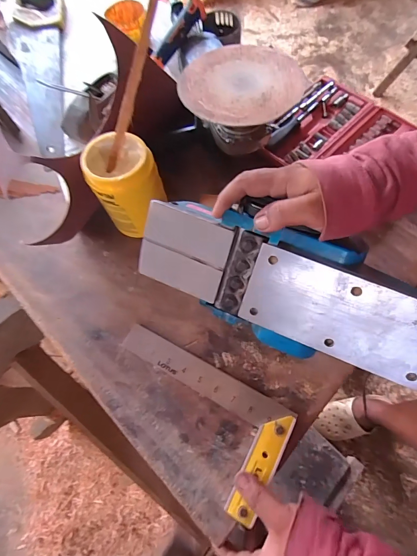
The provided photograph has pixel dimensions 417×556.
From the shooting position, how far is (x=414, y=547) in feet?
3.194

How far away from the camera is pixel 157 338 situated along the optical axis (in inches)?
18.15

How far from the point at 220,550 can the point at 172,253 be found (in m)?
0.350

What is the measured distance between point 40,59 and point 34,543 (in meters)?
1.364

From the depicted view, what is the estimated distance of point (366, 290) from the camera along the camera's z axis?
319 millimetres

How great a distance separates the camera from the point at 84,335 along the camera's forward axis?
1.558 ft

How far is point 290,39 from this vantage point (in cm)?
182.1

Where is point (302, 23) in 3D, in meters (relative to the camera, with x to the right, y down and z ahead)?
(0.573, -1.555, 1.826)

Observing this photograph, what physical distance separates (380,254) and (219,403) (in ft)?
1.071

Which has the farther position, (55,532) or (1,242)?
(55,532)

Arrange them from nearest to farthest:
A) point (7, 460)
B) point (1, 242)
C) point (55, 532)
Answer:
point (1, 242), point (55, 532), point (7, 460)

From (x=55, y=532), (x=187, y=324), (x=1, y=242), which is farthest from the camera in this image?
(x=55, y=532)

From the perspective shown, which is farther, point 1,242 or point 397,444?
point 397,444

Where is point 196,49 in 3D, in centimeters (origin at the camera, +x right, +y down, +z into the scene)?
(-2.2, -42.1, 56.0)

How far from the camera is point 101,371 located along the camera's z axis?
457 millimetres

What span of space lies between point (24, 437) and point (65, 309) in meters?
0.904

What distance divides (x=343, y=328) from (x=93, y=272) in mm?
375

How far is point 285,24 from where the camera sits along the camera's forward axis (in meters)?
1.853

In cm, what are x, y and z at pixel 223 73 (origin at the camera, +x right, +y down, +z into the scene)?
(2.1, -30.1, 44.7)

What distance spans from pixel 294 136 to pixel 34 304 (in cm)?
52.2

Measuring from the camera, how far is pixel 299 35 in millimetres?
1794

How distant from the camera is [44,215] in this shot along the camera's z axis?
55.9cm

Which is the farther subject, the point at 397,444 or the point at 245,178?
the point at 397,444
